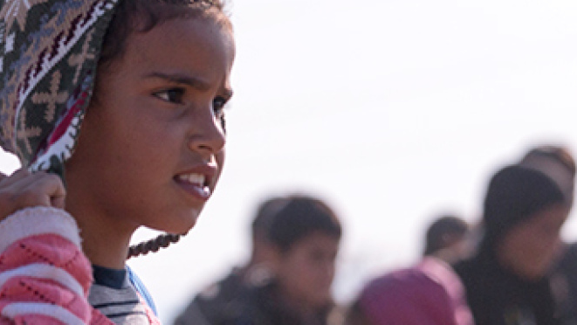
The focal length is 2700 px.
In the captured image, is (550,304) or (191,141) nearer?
(191,141)

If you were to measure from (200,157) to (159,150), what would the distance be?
0.10m

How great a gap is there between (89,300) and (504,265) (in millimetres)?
6745

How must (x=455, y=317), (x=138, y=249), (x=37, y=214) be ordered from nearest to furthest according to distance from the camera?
1. (x=37, y=214)
2. (x=138, y=249)
3. (x=455, y=317)

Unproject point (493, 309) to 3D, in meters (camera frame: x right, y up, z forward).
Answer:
(0.80, -0.58, 10.58)

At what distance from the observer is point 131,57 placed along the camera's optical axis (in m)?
4.01

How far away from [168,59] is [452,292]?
565 cm

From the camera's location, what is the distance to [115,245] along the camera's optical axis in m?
4.16

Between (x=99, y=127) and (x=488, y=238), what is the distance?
22.6 feet

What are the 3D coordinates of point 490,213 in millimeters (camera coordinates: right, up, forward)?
(804, -204, 10783)

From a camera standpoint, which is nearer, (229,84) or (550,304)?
(229,84)

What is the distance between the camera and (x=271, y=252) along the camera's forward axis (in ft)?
37.9

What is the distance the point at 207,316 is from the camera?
10.8 metres

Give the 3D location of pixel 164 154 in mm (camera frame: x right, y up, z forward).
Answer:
(-182, 12, 3958)

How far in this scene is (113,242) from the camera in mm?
4146

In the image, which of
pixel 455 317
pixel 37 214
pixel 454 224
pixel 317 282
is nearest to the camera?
pixel 37 214

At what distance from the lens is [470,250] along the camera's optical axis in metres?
11.0

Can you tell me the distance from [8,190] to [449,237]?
11.0m

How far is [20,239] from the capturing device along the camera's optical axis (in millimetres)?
3561

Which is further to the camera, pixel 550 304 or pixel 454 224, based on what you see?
pixel 454 224

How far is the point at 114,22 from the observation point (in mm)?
4047

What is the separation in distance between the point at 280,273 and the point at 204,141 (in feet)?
24.4

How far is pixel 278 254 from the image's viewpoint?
1149 centimetres
